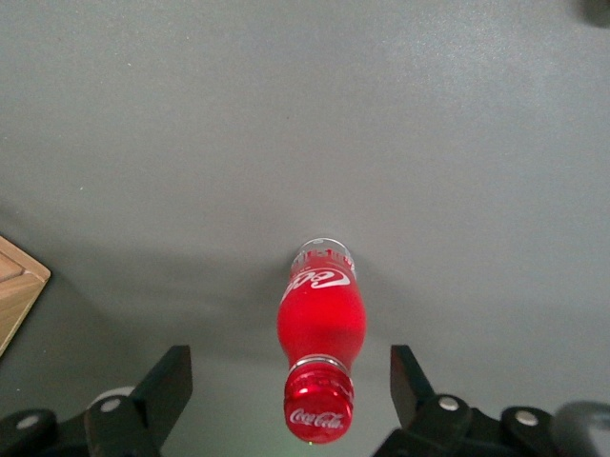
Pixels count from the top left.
What's the depth to point (548,401) (mm)?
339 millimeters

does point (410,187) exceed 600 millimeters in distance from the camera
(yes/no)
no

Find the distance between point (331,86) and the camera. Give it in mm.
288 millimeters

